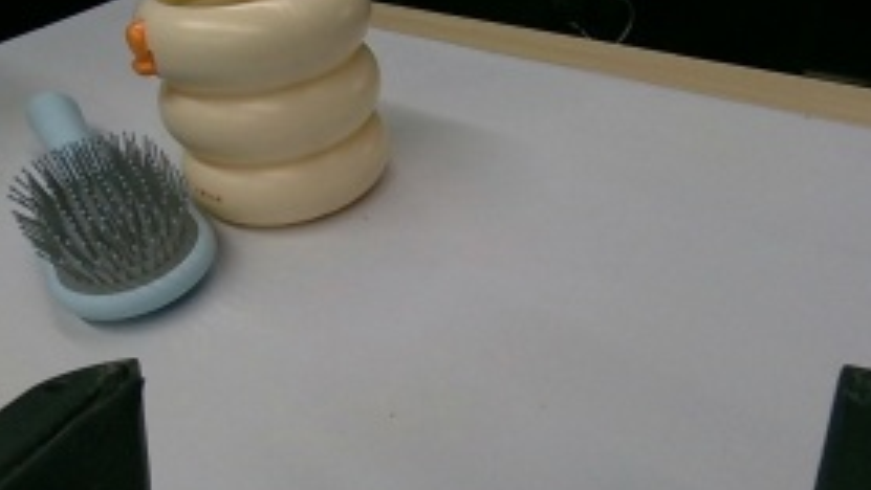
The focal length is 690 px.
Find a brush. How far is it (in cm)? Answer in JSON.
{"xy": [117, 230], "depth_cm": 28.1}
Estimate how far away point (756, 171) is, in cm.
32.0
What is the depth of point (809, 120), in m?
0.349
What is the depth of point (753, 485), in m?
0.199
